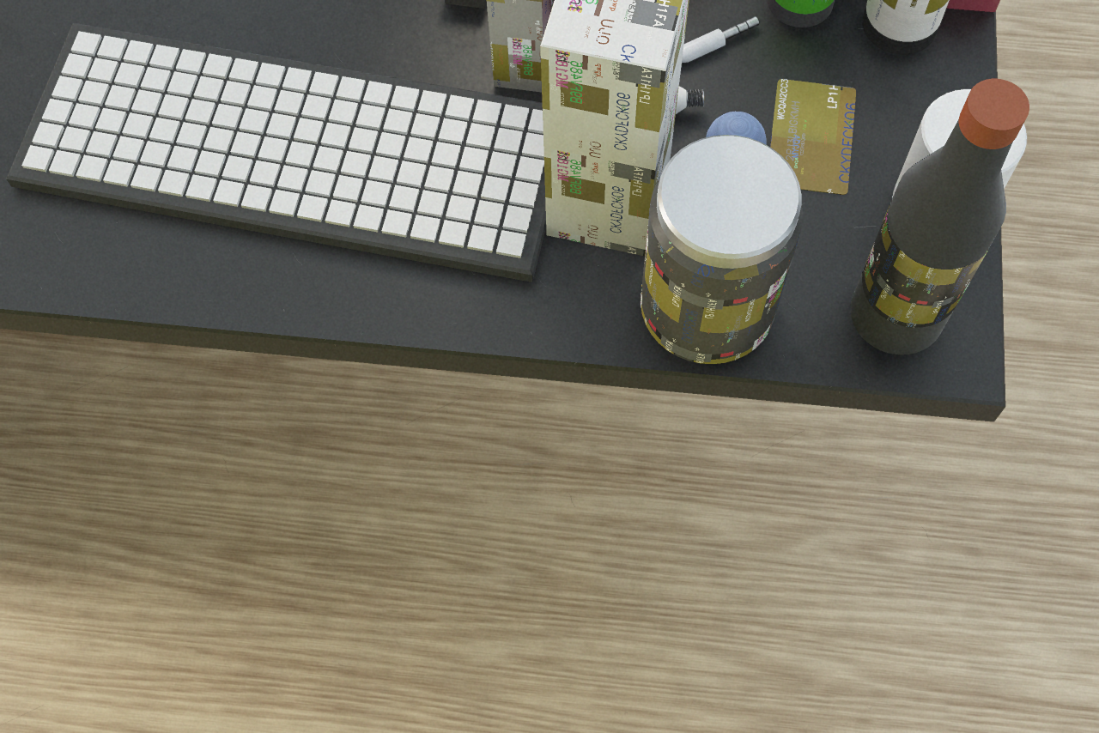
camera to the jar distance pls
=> approximately 75.5 cm
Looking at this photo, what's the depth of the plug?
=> approximately 96.7 cm
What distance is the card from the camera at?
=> approximately 94.8 cm
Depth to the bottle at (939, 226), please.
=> approximately 74.7 cm
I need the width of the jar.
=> approximately 8.2 cm
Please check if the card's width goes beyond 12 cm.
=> no
